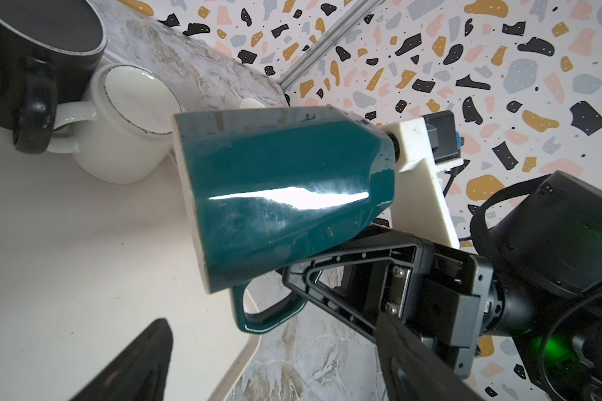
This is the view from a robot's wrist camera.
> If the picture were mirrored horizontally, on which side of the white mug near (x=125, y=141) would the black mug near (x=26, y=34) show up, right or left?
right
> If the black mug near (x=26, y=34) is handed over to where the white mug near (x=125, y=141) sits, which way does it travel in the image, right or left?
right
